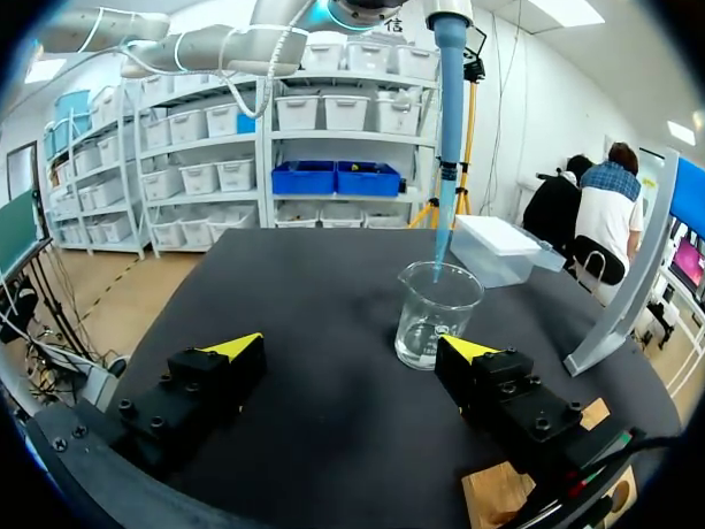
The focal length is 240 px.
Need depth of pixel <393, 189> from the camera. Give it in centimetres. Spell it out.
One hundred fifty-three centimetres
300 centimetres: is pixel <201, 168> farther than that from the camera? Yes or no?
No
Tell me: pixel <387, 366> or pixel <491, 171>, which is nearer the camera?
Pixel <387, 366>
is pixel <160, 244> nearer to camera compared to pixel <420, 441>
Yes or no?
No
